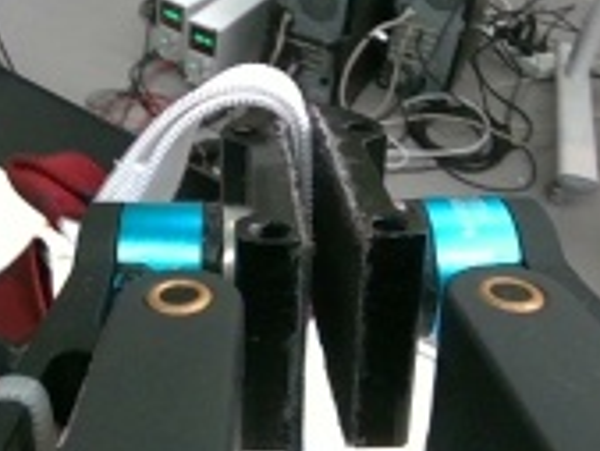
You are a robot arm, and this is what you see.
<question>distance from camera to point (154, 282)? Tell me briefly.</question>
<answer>About 72 millimeters.</answer>
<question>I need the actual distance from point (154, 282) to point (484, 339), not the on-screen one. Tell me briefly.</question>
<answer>Around 29 millimeters, point to point.</answer>
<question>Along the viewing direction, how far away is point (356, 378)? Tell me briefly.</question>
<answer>That's 90 millimeters.</answer>
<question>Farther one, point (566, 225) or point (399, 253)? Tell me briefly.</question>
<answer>Point (566, 225) is further away.</answer>
